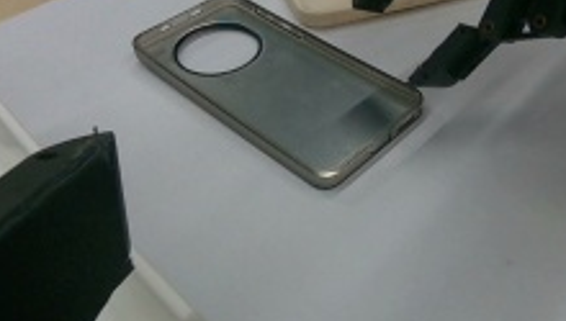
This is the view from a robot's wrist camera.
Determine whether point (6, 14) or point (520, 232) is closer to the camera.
point (520, 232)
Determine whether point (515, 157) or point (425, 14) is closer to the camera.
point (515, 157)
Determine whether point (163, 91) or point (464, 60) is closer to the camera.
point (464, 60)
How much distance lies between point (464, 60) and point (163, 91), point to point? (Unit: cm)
17.0
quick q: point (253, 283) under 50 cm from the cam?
Yep.
